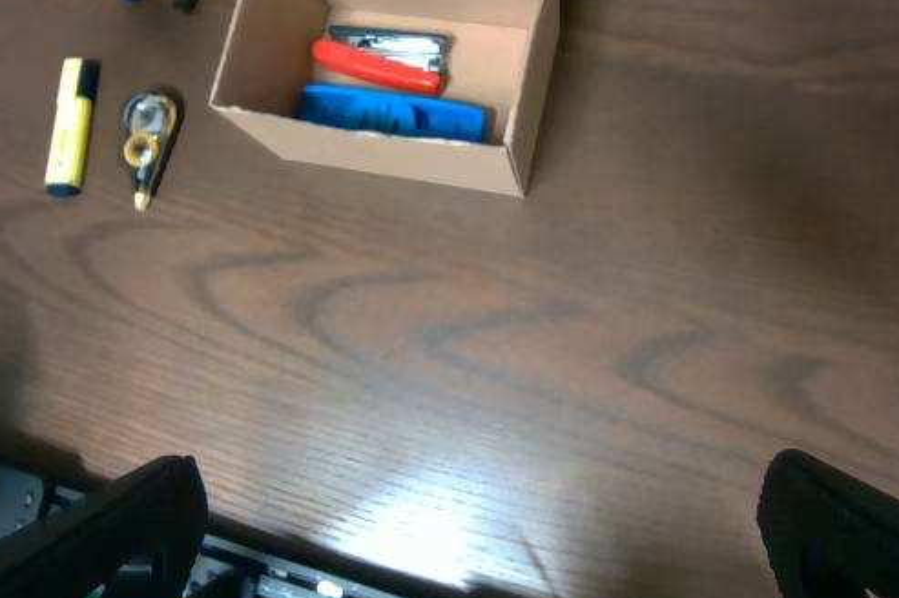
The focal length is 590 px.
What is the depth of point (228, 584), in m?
0.383
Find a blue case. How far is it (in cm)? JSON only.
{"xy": [349, 108], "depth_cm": 42.4}
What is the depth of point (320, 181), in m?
0.449
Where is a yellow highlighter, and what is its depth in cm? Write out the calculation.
Position in the image: (82, 70)
Endpoints: (61, 195), (82, 58)
Apparent size = sqrt((82 - 61)^2 + (195 - 58)^2) = 139 px
Real size ≈ 11.5 cm
Depth = focal length * real size / apparent size = 590 * 11.5 / 139 = 48.8 cm
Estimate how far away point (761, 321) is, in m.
0.384
